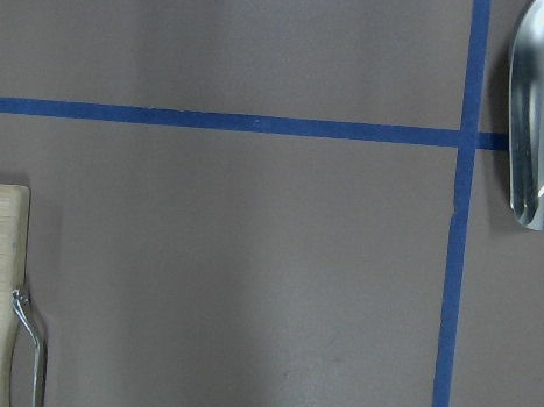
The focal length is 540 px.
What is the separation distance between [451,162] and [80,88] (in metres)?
0.228

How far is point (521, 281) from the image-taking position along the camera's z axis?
330 mm

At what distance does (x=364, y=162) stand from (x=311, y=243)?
0.058 metres

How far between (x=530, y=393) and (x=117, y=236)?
0.266 meters

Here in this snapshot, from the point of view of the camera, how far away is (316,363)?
1.097 feet

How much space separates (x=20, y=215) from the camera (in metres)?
0.318

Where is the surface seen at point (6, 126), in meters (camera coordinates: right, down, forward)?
(-0.166, -0.048, 0.325)

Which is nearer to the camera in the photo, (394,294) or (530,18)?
(530,18)

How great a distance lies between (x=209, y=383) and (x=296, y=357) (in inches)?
2.23

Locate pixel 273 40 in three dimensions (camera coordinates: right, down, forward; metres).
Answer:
(0.001, -0.098, 0.321)

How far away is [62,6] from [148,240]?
154 millimetres

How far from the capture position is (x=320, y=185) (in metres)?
0.327

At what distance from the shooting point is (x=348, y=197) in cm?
32.7

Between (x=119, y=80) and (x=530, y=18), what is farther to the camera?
(x=119, y=80)

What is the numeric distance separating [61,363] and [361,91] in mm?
251

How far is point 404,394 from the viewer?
1.100 feet

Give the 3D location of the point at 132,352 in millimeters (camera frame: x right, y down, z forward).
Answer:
(-87, 94, 334)

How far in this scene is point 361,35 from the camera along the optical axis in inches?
12.60

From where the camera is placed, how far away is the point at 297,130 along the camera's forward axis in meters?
0.324

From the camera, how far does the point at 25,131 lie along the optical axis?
12.80 inches
